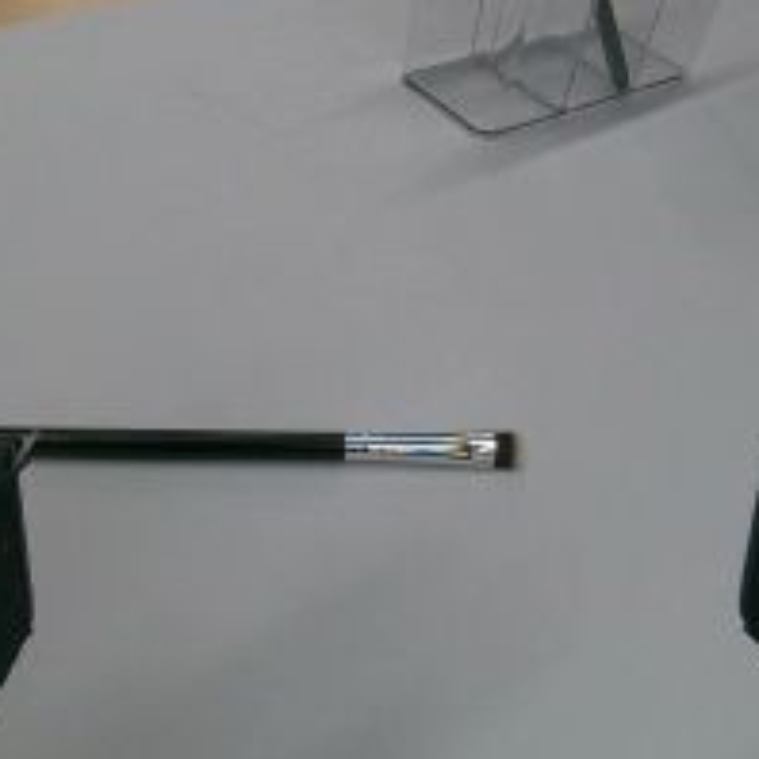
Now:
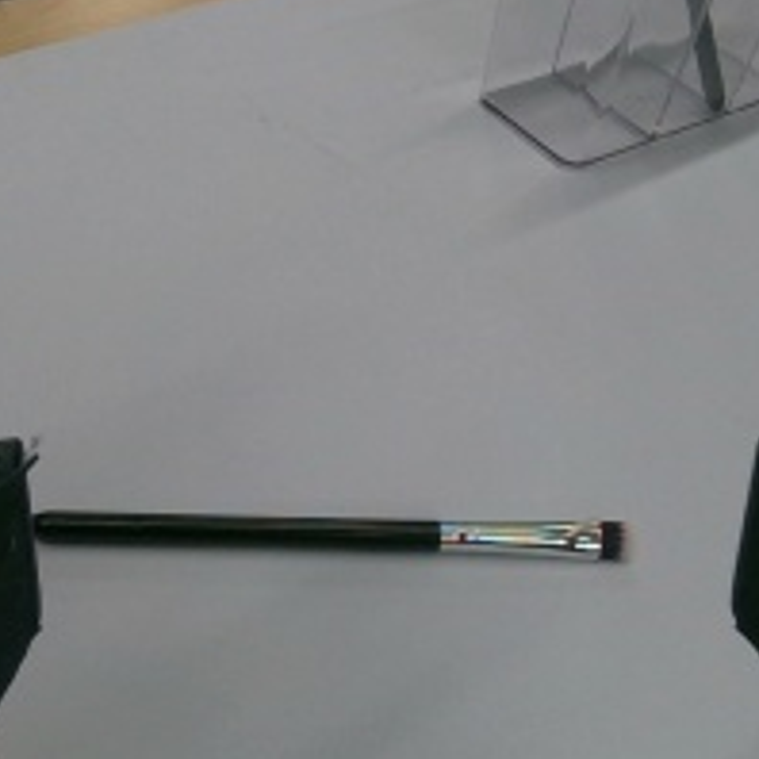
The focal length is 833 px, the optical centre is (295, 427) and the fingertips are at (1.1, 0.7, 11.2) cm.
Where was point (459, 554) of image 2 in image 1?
[363, 463]
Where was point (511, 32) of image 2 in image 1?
[428, 17]
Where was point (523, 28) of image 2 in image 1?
[439, 15]
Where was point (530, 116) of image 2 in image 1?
[448, 92]
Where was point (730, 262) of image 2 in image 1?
[629, 219]
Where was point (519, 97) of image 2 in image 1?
[438, 76]
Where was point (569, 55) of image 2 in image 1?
[484, 41]
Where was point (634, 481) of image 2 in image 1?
[530, 403]
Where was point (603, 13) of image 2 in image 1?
[513, 4]
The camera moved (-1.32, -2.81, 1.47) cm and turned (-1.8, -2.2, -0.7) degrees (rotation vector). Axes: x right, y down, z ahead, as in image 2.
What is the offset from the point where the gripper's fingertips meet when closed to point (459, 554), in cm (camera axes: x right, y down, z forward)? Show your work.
Same point in image 1: (363, 463)
Lens distortion: small
Without the rotation = (363, 463) rotated by (1.8, 2.2, 0.7) degrees = (395, 438)
Disparity in y = 438 - 554 = -116 px
Pixels from centre = 438 - 427 = 11 px
Depth = (focal length * move down - pixels from centre * move ahead) / disparity = (833 * (-2.81) - 11 * 1.47) / (-116) = (-2340.73 - 16.17) / (-116) = -2356.9 / (-116) = 20.3 cm
Right of the camera = (x - centre x) * depth / focal length = (459 - 295) * 20.3 / 833 = 4.0 cm
Down from the camera = (y - centre y) * depth / focal length = (554 - 427) * 20.3 / 833 = 3.1 cm
Offset = (right, down, depth) - fingertips = (4.0, 3.1, 20.3) - (1.1, 0.7, 11.2) = (2.9, 2.4, 9.1) cm
Between the fingers? no
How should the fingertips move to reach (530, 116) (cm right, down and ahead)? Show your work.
Same point in image 1: (448, 92)
Lens distortion: small
Without the rotation = (448, 92) rotated by (1.8, 2.2, 0.7) degrees = (488, 61)
Disparity in y = 61 - 116 = -55 px
Pixels from centre = 61 - 427 = -366 px
Depth = (focal length * move down - pixels from centre * move ahead) / disparity = (833 * (-2.81) - (-366) * 1.47) / (-55) = (-2340.73 - (-538.02)) / (-55) = -1802.71 / (-55) = 32.8 cm
Right of the camera = (x - centre x) * depth / focal length = (530 - 295) * 32.8 / 833 = 9.3 cm
Down from the camera = (y - centre y) * depth / focal length = (116 - 427) * 32.8 / 833 = -12.2 cm
Offset = (right, down, depth) - fingertips = (9.3, -12.2, 32.8) - (1.1, 0.7, 11.2) = (8.2, -12.9, 21.6) cm
Between the fingers? no
